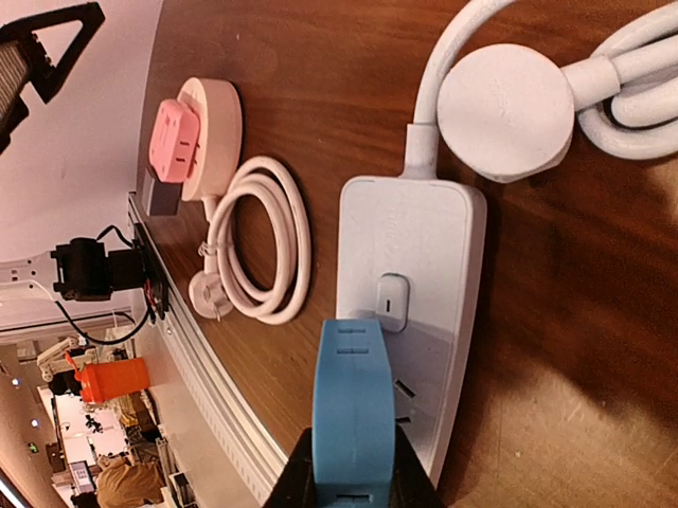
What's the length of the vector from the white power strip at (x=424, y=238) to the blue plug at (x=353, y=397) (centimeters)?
5.0
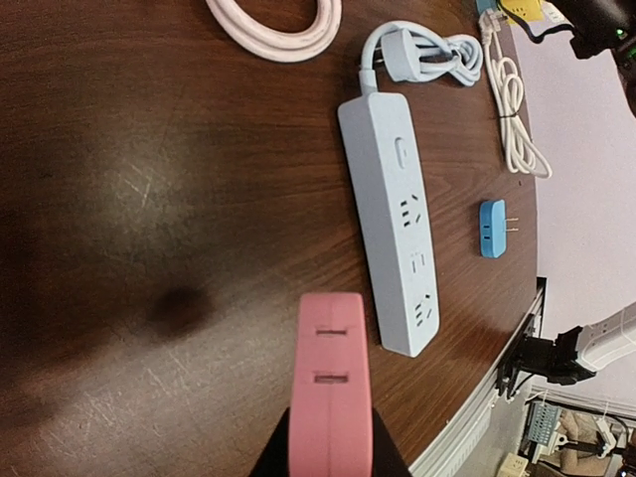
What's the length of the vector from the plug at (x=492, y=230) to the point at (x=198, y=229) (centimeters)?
31.6
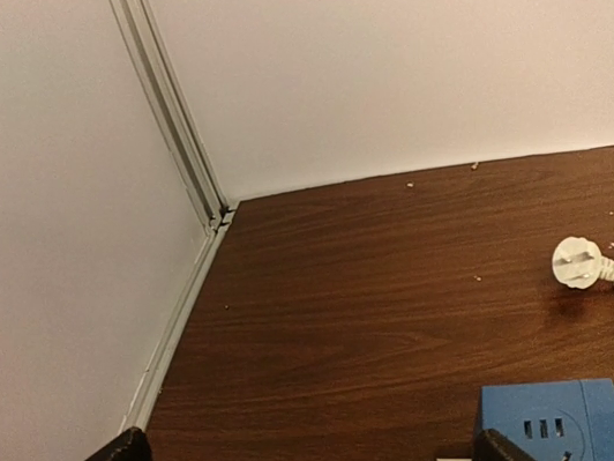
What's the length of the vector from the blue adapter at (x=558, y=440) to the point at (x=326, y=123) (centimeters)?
39.5
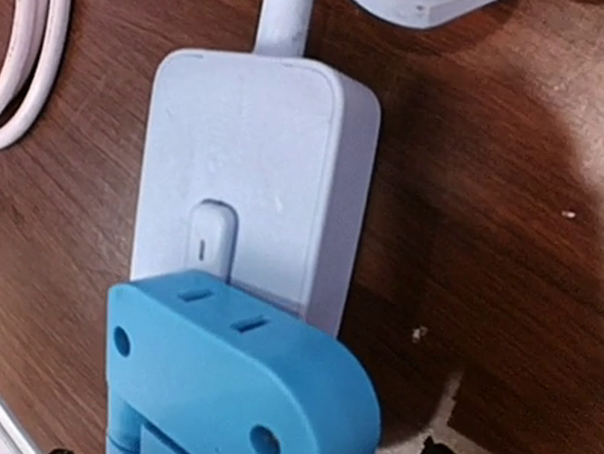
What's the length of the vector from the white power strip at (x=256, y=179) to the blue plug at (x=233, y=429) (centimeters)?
4.4
